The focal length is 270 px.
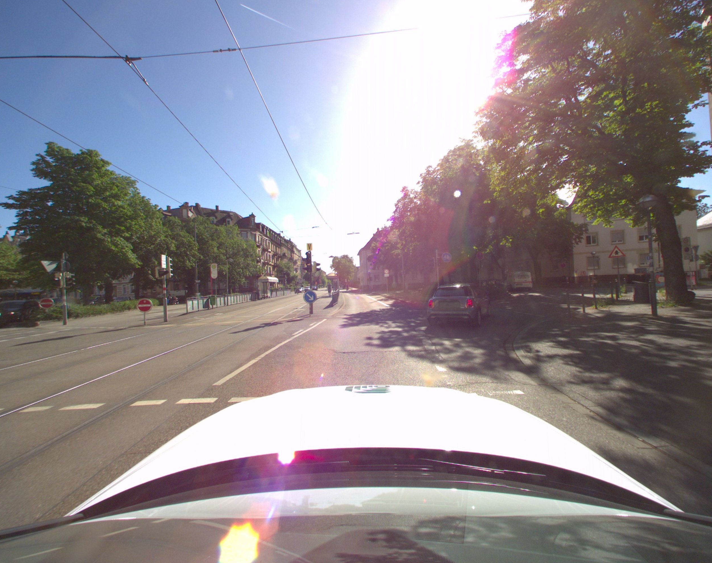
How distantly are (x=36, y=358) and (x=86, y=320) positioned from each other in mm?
15013

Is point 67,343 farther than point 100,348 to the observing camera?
Yes

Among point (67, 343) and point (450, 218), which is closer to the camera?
point (67, 343)

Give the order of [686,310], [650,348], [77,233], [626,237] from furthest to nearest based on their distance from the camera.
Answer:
[626,237] → [77,233] → [686,310] → [650,348]

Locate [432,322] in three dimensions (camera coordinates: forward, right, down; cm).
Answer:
(937, 266, 140)

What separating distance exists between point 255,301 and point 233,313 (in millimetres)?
10822

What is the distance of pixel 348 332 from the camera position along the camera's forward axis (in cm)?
878

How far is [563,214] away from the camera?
30.5m

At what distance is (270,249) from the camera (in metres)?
79.9

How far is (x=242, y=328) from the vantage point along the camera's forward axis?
34.4 feet

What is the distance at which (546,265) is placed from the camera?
4018cm

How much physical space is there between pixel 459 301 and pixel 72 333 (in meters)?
15.7

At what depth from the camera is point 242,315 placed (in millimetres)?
15955

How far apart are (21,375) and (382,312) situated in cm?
1204

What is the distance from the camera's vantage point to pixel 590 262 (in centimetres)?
3453

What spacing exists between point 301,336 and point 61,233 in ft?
81.1

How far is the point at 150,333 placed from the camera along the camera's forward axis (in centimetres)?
1052

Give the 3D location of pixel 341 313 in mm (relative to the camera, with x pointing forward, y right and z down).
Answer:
(14561, -714, 1678)

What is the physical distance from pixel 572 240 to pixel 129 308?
4990 centimetres

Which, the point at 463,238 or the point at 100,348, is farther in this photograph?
the point at 463,238

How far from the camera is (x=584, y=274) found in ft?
114

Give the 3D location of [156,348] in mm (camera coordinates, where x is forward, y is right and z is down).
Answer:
(7501, -5311, 1767)

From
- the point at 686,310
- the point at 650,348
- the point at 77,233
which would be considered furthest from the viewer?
the point at 77,233
